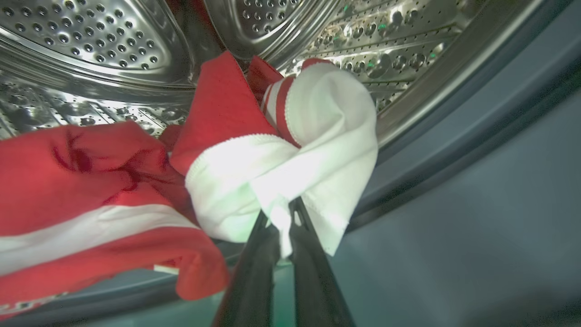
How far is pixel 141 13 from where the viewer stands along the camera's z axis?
0.905ft

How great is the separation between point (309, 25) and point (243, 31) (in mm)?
100

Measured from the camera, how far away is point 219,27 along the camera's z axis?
319mm

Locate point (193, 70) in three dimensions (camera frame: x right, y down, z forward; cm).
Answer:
(-14.9, -16.0, 33.6)

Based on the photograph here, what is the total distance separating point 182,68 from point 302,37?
189mm

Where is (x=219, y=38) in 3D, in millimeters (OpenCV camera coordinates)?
(-107, -205, 328)

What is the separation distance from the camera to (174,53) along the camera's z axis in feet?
1.046

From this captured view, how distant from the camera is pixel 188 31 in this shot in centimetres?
30.9

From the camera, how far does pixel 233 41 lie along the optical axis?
33.5cm

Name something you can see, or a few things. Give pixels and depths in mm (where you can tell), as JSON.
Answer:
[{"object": "steel drum", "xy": [91, 54], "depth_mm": 281}, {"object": "grey rubber ring", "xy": [454, 150]}]

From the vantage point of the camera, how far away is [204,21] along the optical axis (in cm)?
30.8

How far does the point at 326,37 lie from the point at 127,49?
0.276m

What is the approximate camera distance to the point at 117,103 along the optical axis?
12.04 inches

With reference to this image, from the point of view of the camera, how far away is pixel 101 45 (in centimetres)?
28.0

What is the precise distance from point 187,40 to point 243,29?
0.083m
